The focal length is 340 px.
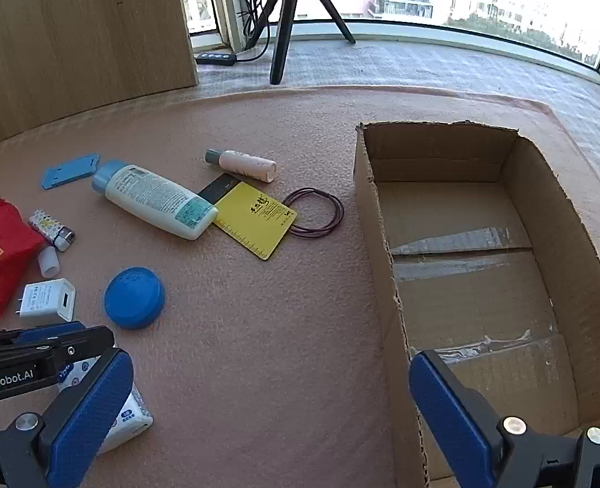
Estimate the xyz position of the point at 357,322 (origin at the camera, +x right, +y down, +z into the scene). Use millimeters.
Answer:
(40, 55, 230)

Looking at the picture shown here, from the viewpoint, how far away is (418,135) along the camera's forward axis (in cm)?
25.9

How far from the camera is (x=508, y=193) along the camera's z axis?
0.284 m

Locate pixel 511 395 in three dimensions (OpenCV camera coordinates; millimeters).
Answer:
(151, 103, 186)

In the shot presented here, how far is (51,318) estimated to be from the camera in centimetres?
21.8

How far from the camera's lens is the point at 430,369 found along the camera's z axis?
0.305ft

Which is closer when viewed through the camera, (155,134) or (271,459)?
(271,459)

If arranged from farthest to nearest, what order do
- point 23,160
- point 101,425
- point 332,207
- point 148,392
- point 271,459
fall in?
point 23,160
point 332,207
point 148,392
point 271,459
point 101,425

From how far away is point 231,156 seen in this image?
0.304 metres

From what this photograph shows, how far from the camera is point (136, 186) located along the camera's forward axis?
0.901ft

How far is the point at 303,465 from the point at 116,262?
221 mm

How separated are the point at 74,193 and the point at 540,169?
471 mm

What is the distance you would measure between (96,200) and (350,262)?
26.3 cm

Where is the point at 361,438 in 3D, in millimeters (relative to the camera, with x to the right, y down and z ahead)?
(41, 121, 185)

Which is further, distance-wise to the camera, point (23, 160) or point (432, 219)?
point (23, 160)

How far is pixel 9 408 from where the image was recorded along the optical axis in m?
0.180

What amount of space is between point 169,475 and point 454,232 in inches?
11.05

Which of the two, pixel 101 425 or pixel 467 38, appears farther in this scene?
pixel 467 38

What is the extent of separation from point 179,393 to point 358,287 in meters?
0.148

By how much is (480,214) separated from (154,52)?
0.444 m

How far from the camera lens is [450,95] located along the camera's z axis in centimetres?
39.7

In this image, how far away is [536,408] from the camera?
0.581 feet

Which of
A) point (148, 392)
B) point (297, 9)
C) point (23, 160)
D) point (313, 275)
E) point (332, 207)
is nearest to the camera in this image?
point (148, 392)
